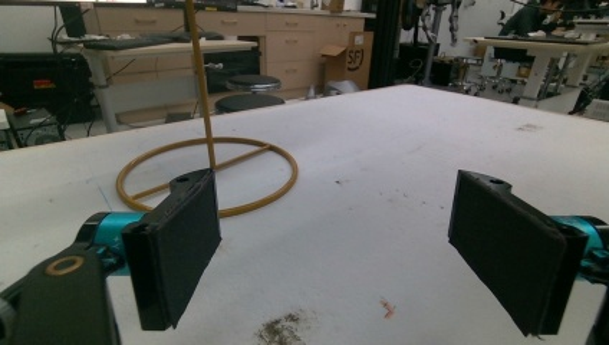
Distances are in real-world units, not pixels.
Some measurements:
Input: Please give distance of the spot at pixel [216, 147] from the spot at pixel [286, 247].
Output: about 19.5 centimetres
Input: The spot at pixel [460, 328] — depth?
Output: about 15.3 centimetres
Input: Quick one: depth of the spot at pixel [585, 99]?
Output: about 196.8 centimetres
Input: Would you say the spot at pixel [121, 75] lies more than 70 centimetres from where the camera is? Write 1 for yes and 0 for no.
Output: 1
Input: If you measured from the camera, would the spot at pixel [216, 147] or the spot at pixel [134, 68] be closer?
Output: the spot at pixel [216, 147]
Input: Estimate, in the real 3D scene, the distance from the spot at pixel [585, 99] to the spot at pixel [121, 75].
Output: about 283.3 centimetres
Input: The spot at pixel [286, 247] and the spot at pixel [401, 177]: which is further from the camera?
Output: the spot at pixel [401, 177]
